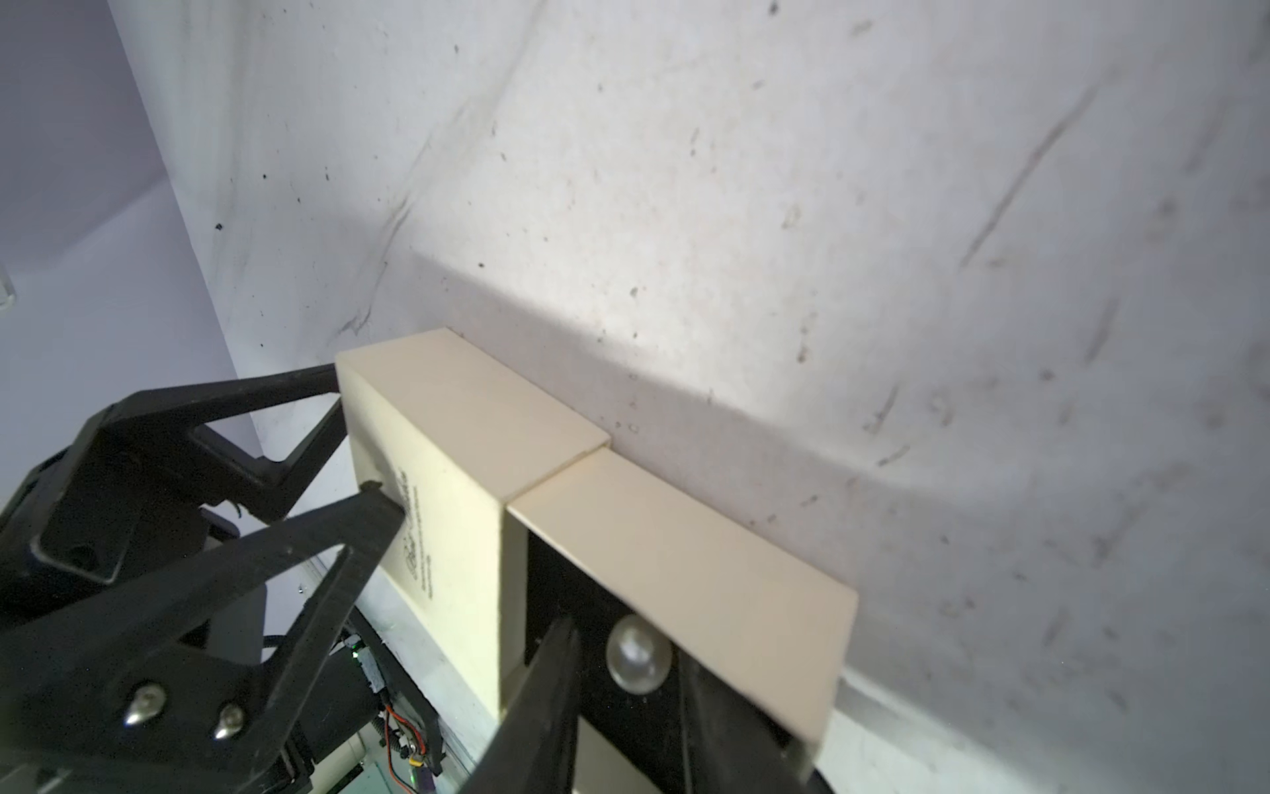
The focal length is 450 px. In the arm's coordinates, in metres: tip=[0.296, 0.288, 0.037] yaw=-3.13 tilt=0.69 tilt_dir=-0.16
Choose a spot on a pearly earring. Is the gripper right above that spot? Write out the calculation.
Pearly earring: pixel (638, 663)
Spot straight below the gripper: (629, 643)
Gap right in the picture ≈ 0.006 m
Gap up in the picture ≈ 0.004 m
Picture right, in the arm's axes = (cos(yaw), sin(yaw)) = (cos(-3.13), sin(-3.13)) = (-1.000, -0.012)
Picture up, in the arm's axes = (-sin(yaw), cos(yaw)) = (0.012, -1.000)
Move = gap right × picture right + gap up × picture up = 0.006 × (-1.000, -0.012) + 0.004 × (0.012, -1.000) = (-0.006, -0.004) m
Target = tip + move = (0.296, 0.288) + (-0.006, -0.004) = (0.290, 0.284) m
Length of the move = √((-0.006)² + (-0.004)²) = 0.007 m
Lined up (within 0.02 m)? 0.007 < 0.02, so yes
